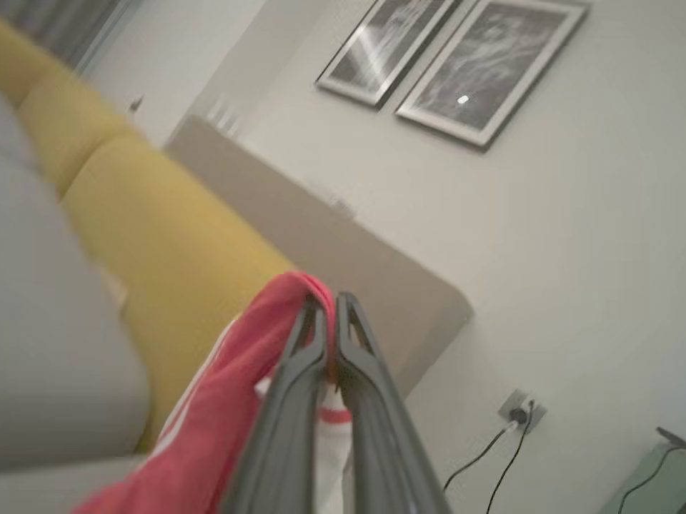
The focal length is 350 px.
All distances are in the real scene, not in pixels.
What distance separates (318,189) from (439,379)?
879mm

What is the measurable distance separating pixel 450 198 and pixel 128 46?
244.4 cm

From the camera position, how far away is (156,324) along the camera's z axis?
2.601 ft

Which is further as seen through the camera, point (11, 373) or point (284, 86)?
point (284, 86)

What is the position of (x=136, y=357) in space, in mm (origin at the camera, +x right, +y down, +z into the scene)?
(-432, 210, 700)

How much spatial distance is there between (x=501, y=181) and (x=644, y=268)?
17.92 inches

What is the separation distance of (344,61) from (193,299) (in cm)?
137.3

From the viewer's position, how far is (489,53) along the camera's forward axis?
1.314m

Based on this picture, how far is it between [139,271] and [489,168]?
43.81 inches

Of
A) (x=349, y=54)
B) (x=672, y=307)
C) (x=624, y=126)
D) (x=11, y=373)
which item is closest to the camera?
(x=11, y=373)

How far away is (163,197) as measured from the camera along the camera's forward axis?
39.00 inches

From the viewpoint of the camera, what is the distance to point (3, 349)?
0.476 m

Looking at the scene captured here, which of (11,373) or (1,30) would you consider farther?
(1,30)

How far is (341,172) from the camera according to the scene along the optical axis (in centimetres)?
146.4

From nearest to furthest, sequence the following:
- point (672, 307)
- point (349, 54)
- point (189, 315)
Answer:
1. point (189, 315)
2. point (672, 307)
3. point (349, 54)

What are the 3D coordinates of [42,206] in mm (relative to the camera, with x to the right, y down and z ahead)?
(-891, -151, 982)

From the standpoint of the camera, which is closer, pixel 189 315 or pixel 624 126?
pixel 189 315

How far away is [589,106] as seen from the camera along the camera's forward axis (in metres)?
1.106

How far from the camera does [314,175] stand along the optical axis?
4.995ft

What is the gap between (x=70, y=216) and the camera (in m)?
1.173

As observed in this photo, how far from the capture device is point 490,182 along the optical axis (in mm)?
1170

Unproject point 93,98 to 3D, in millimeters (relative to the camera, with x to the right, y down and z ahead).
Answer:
(-1210, -773, 1637)

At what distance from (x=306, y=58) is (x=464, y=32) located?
80.0cm
